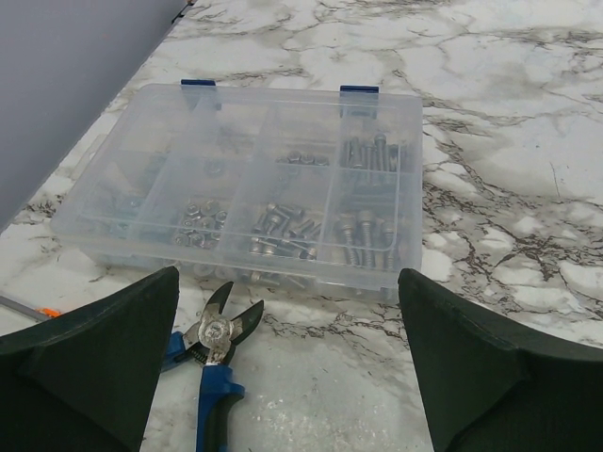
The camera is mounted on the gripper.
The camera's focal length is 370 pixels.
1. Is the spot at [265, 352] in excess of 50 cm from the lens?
No.
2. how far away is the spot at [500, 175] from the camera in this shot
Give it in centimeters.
25.3 cm.
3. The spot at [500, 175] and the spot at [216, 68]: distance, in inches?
10.6 in.
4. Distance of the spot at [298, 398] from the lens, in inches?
7.2 in.
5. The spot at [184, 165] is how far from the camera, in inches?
9.6 in.
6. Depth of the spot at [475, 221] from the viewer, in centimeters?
23.4 cm.
